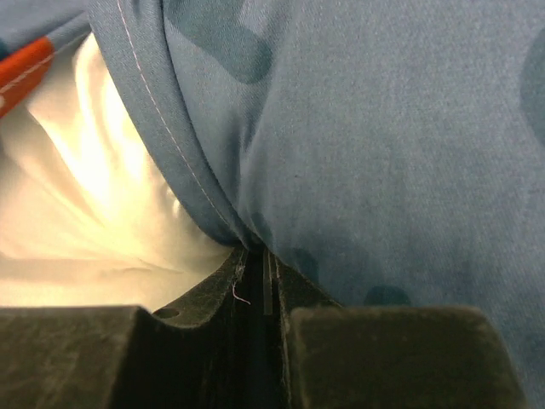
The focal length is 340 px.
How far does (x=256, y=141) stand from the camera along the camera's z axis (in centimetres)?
9.6

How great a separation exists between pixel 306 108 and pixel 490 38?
0.04 m

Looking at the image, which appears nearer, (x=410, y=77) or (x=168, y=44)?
(x=410, y=77)

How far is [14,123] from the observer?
133mm

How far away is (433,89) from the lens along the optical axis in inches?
2.71

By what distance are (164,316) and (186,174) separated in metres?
0.06

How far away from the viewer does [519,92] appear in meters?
0.06

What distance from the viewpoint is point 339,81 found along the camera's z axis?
7.7 centimetres

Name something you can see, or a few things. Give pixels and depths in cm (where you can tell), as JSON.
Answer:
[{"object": "pillowcase", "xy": [383, 128], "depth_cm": 7.6}, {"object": "white pillow", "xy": [85, 196]}]

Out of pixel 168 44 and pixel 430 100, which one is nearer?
pixel 430 100

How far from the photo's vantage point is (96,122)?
124mm

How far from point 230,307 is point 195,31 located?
0.08 m

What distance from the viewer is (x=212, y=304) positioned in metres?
0.08

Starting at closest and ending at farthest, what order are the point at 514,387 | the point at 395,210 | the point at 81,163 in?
the point at 514,387 → the point at 395,210 → the point at 81,163

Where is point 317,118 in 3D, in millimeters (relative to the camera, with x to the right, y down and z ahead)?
(11, -22, 84)

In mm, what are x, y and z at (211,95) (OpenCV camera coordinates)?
(-18, -32, 96)

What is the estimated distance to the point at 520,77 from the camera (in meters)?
0.06

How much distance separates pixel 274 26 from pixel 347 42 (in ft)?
0.07
